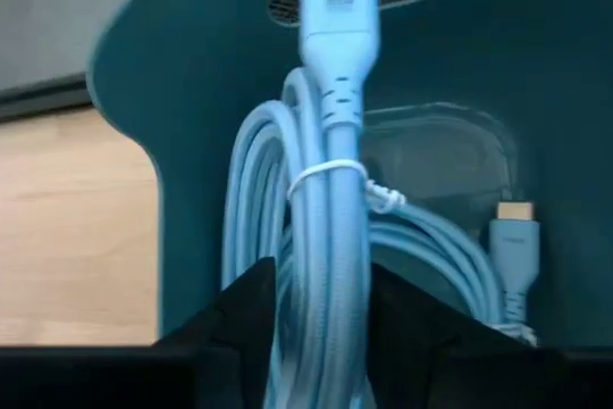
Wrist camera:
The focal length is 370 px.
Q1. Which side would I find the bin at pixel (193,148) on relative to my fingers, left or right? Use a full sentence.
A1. To grasp the bin at pixel (193,148), the jaws have to slide left.

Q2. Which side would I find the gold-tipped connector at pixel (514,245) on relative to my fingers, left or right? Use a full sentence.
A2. To grasp the gold-tipped connector at pixel (514,245), the jaws have to slide right.

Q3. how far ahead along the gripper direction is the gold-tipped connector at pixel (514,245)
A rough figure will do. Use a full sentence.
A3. Counting only the direction the gripper points, the gold-tipped connector at pixel (514,245) is ahead of the jaw tips by 52 mm.

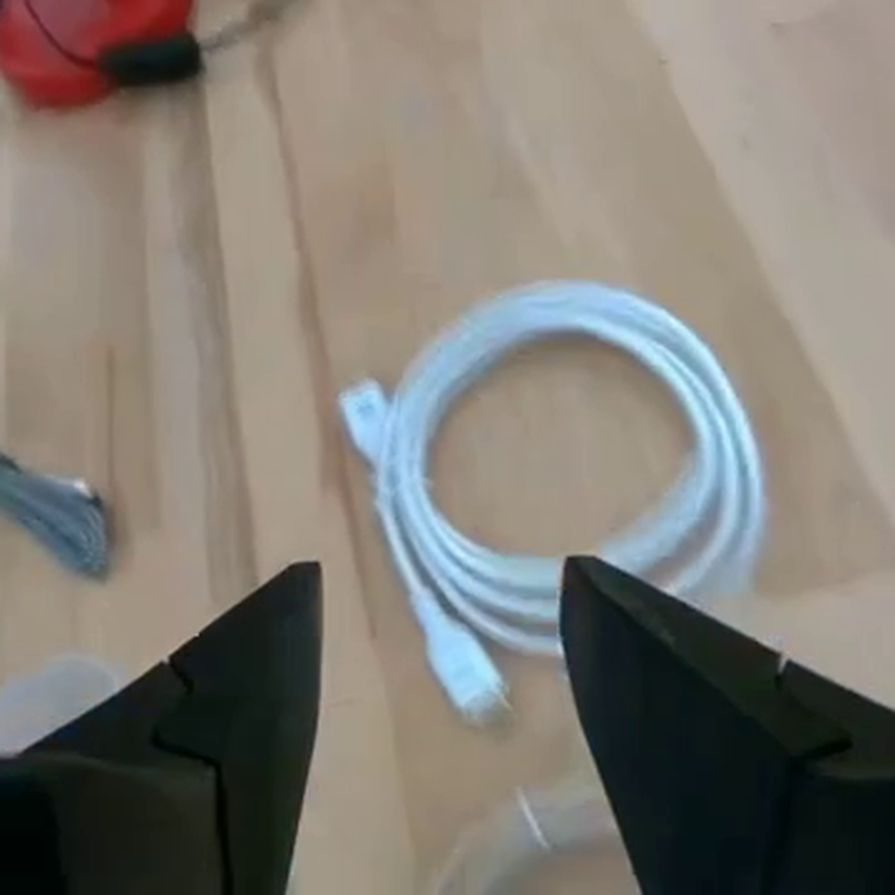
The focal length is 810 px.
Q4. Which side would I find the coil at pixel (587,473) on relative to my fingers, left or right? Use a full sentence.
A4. To grasp the coil at pixel (587,473), the jaws have to slide right.

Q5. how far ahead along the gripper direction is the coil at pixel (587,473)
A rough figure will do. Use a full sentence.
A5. Counting only the direction the gripper points, the coil at pixel (587,473) is ahead of the jaw tips by 198 mm.

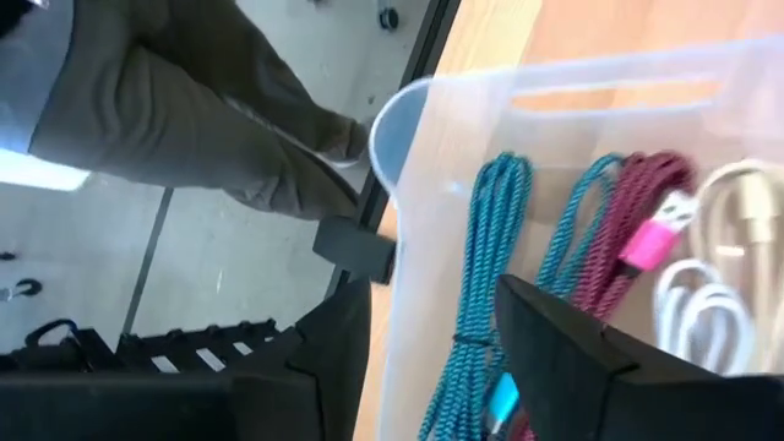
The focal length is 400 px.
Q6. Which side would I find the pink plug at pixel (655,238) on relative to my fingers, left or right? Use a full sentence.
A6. To grasp the pink plug at pixel (655,238), the jaws have to slide right.

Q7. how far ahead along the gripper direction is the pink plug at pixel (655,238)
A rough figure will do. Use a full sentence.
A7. Counting only the direction the gripper points, the pink plug at pixel (655,238) is ahead of the jaw tips by 30 mm.

